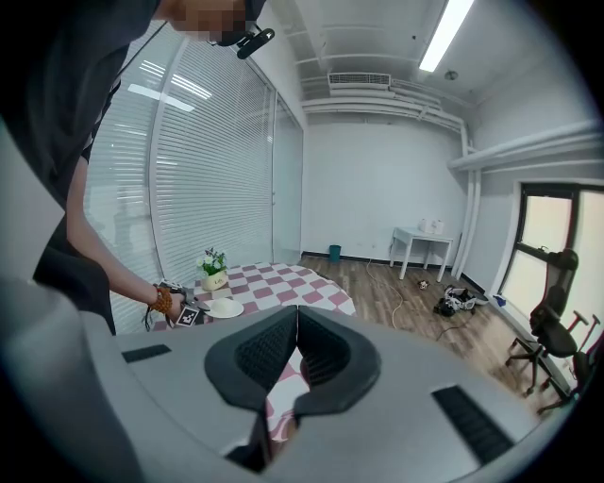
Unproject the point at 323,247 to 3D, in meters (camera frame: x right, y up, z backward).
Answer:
(0.472, -0.183, -2.826)

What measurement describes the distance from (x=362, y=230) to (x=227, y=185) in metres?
2.374

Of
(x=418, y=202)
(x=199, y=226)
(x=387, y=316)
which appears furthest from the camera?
(x=418, y=202)

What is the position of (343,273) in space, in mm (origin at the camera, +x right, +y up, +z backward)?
(726, -567, -2243)

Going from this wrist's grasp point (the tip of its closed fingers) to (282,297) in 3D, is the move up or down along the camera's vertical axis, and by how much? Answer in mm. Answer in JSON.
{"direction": "down", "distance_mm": 205}

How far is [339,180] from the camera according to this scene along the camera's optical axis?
2.482m

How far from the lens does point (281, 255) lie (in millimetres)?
1880

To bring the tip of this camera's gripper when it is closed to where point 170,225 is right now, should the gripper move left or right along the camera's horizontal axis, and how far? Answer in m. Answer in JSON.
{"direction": "left", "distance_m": 0.598}

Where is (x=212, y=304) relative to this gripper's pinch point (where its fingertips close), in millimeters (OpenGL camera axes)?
(-314, -191, -347)

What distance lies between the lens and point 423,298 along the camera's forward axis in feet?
4.821

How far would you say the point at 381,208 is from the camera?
7.760 feet

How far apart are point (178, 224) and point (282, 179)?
1.329 m

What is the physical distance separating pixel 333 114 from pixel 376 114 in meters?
0.829

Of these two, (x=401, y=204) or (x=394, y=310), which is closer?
(x=394, y=310)

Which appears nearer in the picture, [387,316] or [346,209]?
[387,316]

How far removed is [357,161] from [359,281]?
208.5cm

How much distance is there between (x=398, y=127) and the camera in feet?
6.419

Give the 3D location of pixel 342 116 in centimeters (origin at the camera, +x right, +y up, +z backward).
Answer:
(82.5, 237.5, -221.1)

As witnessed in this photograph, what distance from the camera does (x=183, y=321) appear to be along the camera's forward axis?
0.888 ft

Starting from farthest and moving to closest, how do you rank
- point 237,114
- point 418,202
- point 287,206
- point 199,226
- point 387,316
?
point 418,202 > point 287,206 > point 387,316 > point 237,114 > point 199,226

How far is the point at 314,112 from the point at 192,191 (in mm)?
2978

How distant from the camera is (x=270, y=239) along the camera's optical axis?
5.050 ft

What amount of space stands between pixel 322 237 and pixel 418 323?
207.3 centimetres

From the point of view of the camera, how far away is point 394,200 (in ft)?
7.442

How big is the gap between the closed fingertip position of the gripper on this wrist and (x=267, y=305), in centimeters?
50.4

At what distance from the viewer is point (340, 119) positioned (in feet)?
7.329

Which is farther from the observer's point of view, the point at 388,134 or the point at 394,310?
the point at 388,134
